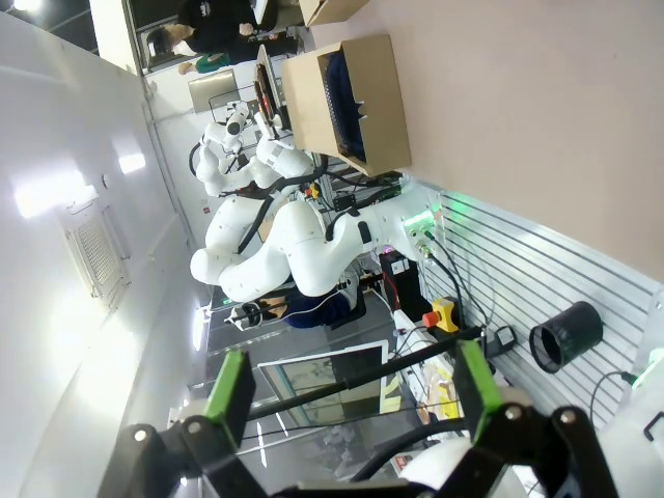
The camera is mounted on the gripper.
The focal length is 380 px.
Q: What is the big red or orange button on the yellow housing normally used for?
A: It is normally pressed to stop a machine quickly in an emergency.
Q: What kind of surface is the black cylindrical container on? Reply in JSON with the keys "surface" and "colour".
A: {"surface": "grooved metal-looking panel", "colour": "silver-grey"}
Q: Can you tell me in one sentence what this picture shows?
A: A sideways view of a robotics workspace, with white robot arms, an open cardboard box, a black cylindrical container, cables and a few people in the background, seen past a gripper with green-lined fingers.
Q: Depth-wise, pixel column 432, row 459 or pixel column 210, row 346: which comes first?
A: pixel column 432, row 459
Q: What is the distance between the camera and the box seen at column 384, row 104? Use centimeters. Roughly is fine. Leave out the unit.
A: 59
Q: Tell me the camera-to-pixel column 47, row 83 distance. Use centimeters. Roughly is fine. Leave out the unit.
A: 226
